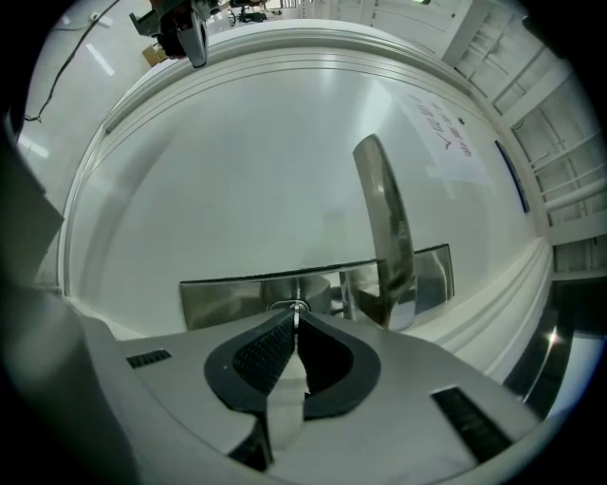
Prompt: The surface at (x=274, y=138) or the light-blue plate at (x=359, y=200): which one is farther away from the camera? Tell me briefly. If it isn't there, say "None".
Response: None

Prompt: How far is the surface at (x=325, y=322) from where the picture was taken? (Unit: inches) Answer in a sentence.
Response: Along the camera's viewing axis, the surface at (x=325, y=322) is 3.1 inches out.

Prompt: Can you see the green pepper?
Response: Nope.

Prompt: Which is the far one, the surface at (x=319, y=142) or the steel lock plate at (x=228, y=296)? Answer in a sentence. If it isn't there, say "None".
Response: Between the surface at (x=319, y=142) and the steel lock plate at (x=228, y=296), the object deeper in the scene is the surface at (x=319, y=142).

